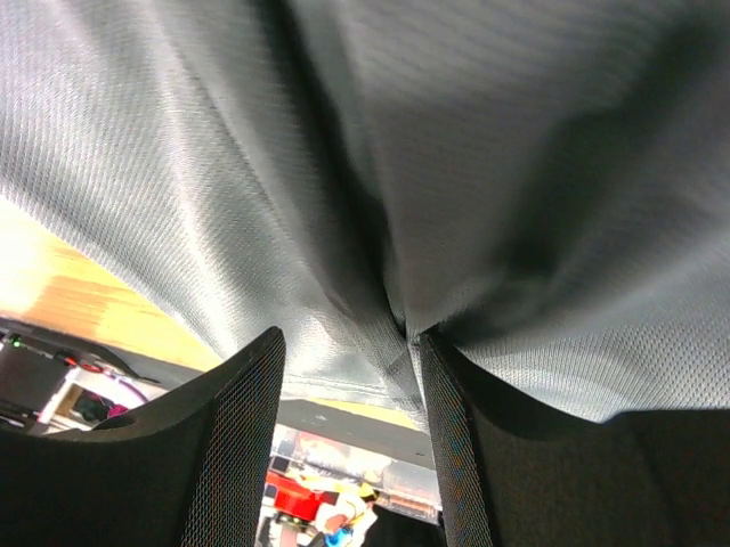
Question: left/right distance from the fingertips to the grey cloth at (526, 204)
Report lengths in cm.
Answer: 4.1 to the right

